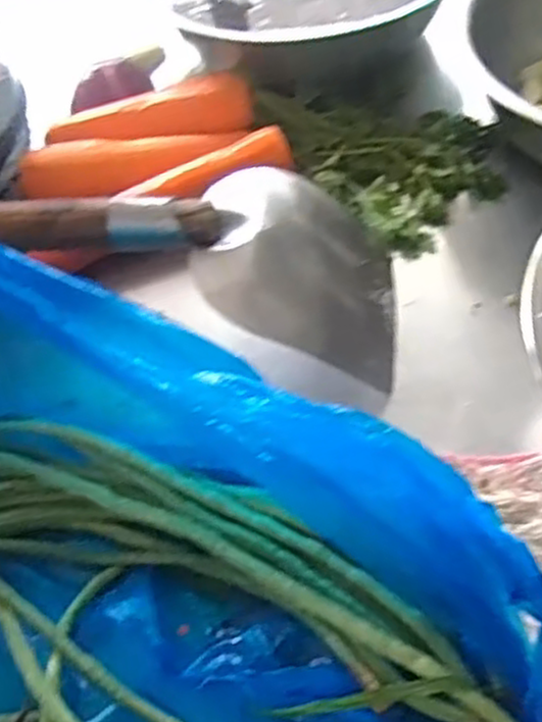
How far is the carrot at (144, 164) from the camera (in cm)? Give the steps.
Edges: (27, 154), (233, 142)
Actual size ~ 15.3 cm
Apparent size = sqrt((233 - 27)**2 + (154 - 142)**2) = 206 px
Focal length ~ 770 px
Depth = focal length * actual size / apparent size = 770 * 15.3 / 206 = 57.2 cm
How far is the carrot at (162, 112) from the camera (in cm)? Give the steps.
Edges: (50, 127), (253, 113)
Actual size ~ 15.8 cm
Apparent size = sqrt((253 - 50)**2 + (127 - 113)**2) = 203 px
Depth = focal length * actual size / apparent size = 770 * 15.8 / 203 = 59.9 cm
